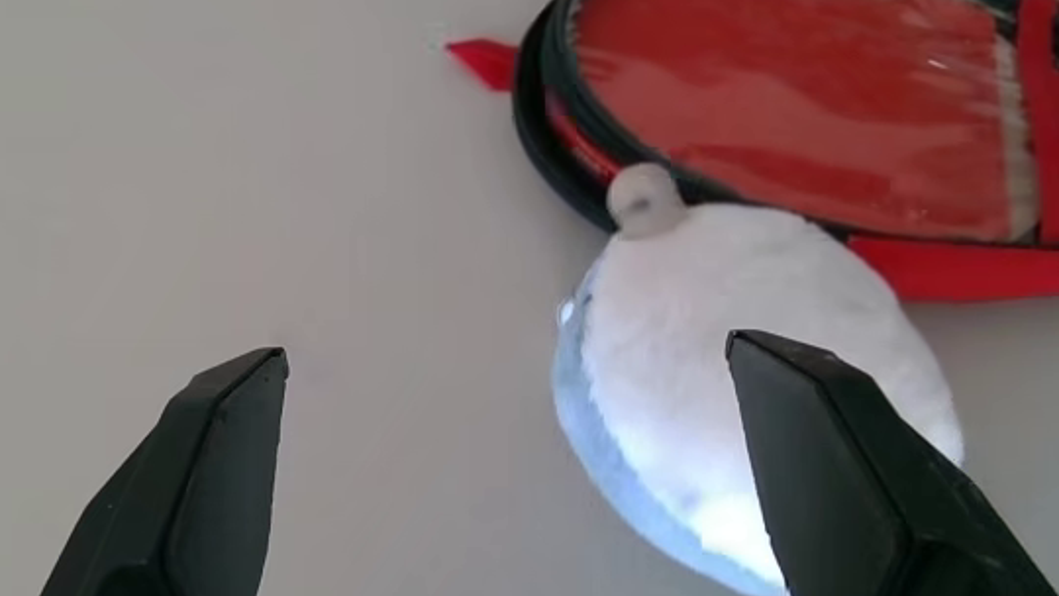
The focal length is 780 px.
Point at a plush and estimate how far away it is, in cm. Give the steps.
Position in the image: (683, 275)
Endpoints: (588, 476), (859, 262)
Size in the image = √((859 - 588)² + (476 - 262)²) = 345 px
Real size ≈ 7.2 cm
Distance = focal length · real size / size in the image = 780 · 7.2 / 345 = 16.3 cm
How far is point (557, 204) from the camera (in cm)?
26.2
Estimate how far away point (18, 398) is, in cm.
21.2
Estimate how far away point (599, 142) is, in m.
0.244
